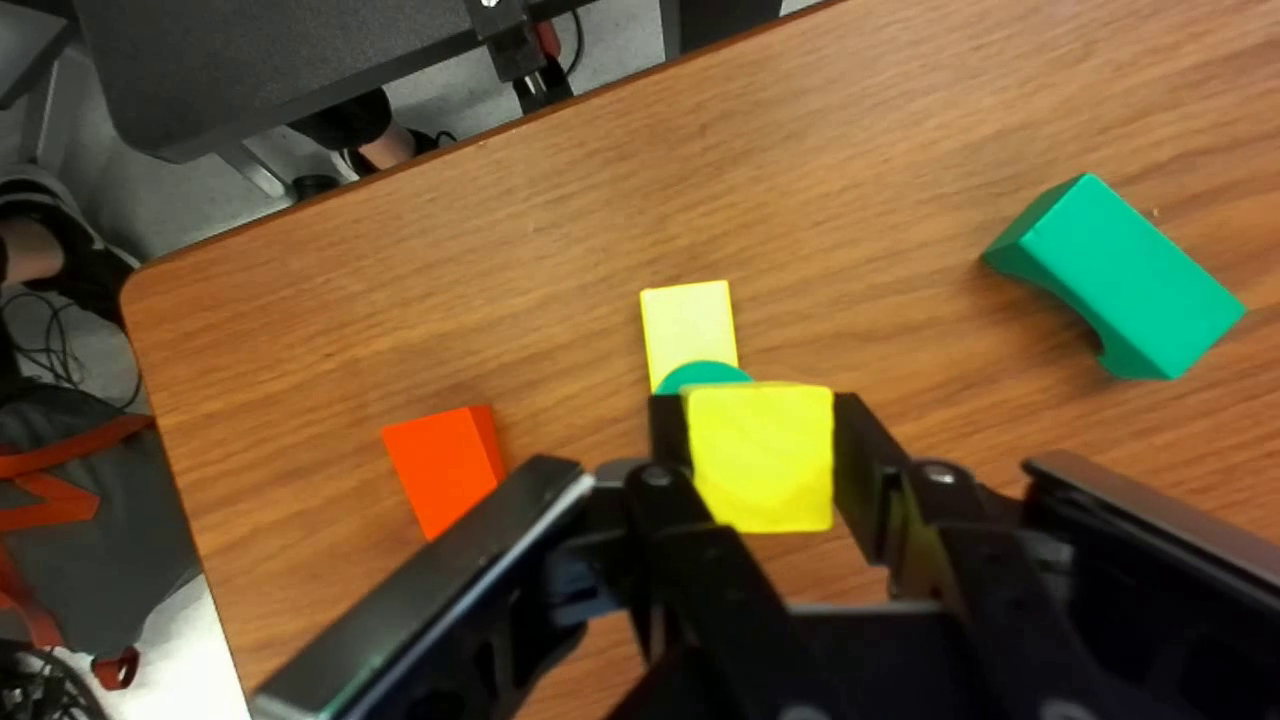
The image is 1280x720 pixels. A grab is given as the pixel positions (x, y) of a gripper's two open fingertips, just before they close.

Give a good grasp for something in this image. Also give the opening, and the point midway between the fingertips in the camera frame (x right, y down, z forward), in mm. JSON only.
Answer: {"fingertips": [[1080, 151], [1097, 415]], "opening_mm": 85, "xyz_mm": [145, -25, 236]}

